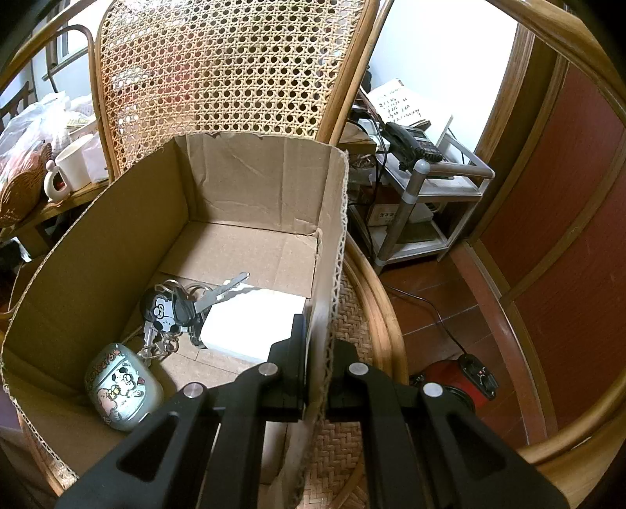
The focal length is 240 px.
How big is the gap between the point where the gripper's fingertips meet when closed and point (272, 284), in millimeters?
85

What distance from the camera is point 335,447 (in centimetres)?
12.9

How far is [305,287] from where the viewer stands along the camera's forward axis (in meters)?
0.207

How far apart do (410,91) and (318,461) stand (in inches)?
37.25

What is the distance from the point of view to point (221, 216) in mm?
239

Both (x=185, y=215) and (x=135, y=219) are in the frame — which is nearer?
(x=135, y=219)

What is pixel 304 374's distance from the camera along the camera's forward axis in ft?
0.267

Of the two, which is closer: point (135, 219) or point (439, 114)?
point (135, 219)

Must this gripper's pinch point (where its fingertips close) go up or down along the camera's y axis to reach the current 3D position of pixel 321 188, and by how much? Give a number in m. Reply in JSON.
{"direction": "up", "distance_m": 0.099}

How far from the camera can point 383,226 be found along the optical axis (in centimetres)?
77.8

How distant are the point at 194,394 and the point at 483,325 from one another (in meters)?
0.933

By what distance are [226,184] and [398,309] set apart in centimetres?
64.7

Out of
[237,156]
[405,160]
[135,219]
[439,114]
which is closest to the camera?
[135,219]

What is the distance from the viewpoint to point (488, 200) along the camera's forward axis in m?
0.729

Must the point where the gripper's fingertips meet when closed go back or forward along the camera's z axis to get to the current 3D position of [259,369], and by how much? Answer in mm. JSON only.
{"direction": "back", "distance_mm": 50}

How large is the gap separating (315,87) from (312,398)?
0.880ft

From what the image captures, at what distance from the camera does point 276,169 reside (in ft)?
0.647

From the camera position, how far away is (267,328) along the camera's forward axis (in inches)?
5.95

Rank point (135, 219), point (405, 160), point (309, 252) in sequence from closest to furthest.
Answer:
point (135, 219) < point (309, 252) < point (405, 160)

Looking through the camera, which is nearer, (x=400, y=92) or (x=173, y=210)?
(x=173, y=210)

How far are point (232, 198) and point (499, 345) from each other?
37.47 inches

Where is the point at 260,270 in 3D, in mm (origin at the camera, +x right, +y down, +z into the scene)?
(-45, 9, 214)

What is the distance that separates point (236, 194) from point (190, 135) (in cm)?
7.5

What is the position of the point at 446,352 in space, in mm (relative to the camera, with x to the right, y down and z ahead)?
(421, 287, 626)

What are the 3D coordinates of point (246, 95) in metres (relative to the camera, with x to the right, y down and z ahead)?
(-0.074, -0.190, 0.223)

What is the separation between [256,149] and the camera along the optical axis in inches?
7.31

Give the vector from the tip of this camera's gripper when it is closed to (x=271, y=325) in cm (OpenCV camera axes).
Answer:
(-2.7, 0.6, 2.4)
